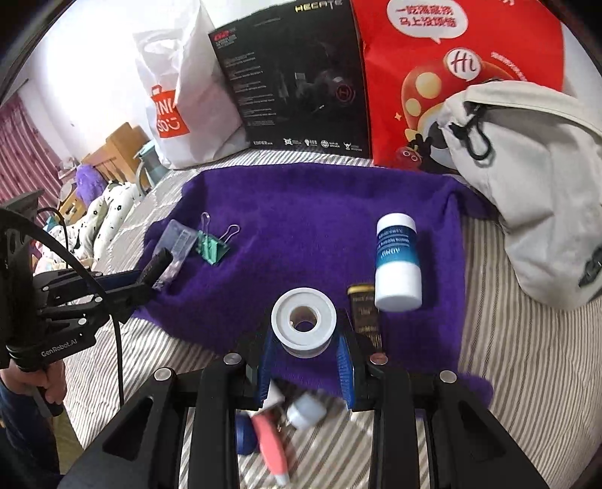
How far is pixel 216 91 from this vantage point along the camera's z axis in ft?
0.896

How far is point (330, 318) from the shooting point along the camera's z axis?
0.321 ft

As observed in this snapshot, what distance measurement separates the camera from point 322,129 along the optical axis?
0.942ft

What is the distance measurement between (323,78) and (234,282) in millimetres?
257

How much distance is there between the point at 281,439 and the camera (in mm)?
136

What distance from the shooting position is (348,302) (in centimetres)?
18.6

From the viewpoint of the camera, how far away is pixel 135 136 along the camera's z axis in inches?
24.29

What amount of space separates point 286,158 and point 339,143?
9.0 centimetres

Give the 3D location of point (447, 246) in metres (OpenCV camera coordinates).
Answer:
(0.121, -0.008, 0.171)

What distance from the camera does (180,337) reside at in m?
0.193

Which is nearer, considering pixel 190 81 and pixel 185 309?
pixel 185 309

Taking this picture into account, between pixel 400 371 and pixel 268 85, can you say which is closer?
pixel 400 371

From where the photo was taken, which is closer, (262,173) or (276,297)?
(276,297)

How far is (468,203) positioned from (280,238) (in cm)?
20.2

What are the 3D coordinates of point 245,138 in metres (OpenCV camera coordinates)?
(-0.108, -0.208, 0.365)

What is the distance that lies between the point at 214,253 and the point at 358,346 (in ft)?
0.634

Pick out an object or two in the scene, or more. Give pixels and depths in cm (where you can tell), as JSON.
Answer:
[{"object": "light grey fabric backpack", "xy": [526, 181]}, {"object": "white plastic tape spool", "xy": [303, 322], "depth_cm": 11.2}, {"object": "blue label", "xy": [397, 246], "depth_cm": 16.6}]

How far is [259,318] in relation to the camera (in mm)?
195
